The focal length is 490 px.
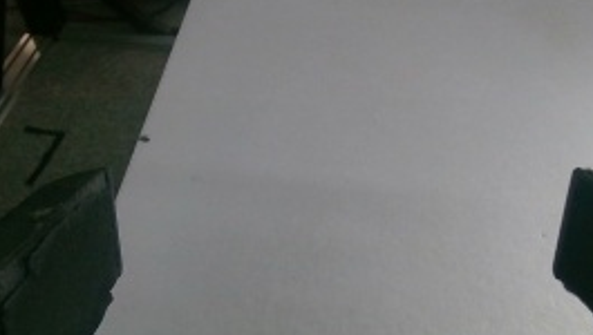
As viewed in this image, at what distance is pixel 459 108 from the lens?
0.23 metres

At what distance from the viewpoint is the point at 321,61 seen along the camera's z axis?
0.820 feet

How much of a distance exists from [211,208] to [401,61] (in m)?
0.13

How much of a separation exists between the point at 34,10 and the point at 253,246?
4.671 ft

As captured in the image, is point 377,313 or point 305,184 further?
point 305,184

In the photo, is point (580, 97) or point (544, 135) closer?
point (544, 135)

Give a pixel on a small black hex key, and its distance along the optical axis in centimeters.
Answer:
(54,150), 112.4 centimeters

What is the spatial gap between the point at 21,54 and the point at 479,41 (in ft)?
4.49

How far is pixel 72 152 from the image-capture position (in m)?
1.12

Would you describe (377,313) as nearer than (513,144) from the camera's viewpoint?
Yes

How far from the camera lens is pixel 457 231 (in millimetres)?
183

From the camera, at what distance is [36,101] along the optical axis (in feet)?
4.05

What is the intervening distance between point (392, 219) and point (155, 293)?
0.09m

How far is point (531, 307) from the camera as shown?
0.16 meters

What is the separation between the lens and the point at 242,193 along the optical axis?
7.43 inches

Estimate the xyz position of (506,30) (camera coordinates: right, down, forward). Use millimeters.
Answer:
(121, -79, 283)

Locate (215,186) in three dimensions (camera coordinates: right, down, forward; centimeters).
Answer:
(-3.2, 0.8, 19.0)

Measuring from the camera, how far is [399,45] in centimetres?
26.4
